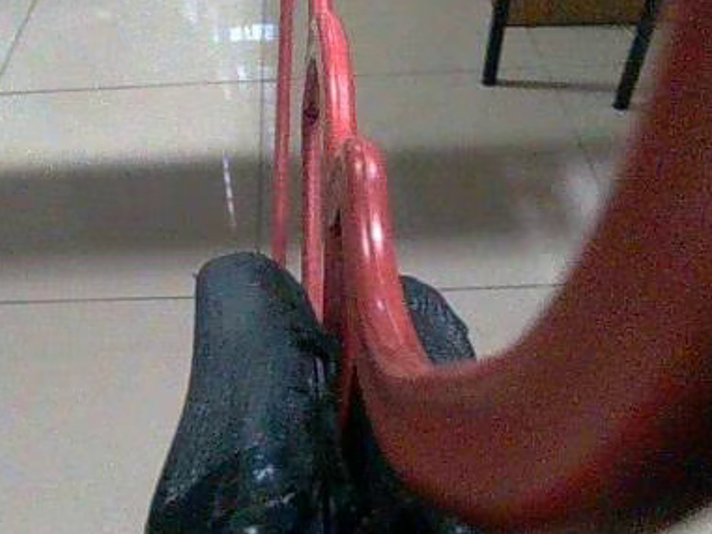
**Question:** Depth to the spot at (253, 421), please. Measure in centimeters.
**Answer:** 6.4 cm.

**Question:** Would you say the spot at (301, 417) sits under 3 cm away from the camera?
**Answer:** No.

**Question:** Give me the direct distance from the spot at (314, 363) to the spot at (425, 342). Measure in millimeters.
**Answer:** 10 mm.

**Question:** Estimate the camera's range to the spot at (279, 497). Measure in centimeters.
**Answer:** 6.2 cm.

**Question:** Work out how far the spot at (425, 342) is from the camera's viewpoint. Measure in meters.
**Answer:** 0.070 m.

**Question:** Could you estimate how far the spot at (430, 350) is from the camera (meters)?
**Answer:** 0.069 m.

